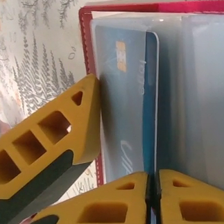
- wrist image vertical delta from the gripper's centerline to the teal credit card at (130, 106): 2 centimeters up
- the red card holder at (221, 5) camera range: 7 centimeters
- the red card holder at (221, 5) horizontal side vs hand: right
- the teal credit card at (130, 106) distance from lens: 10 centimeters
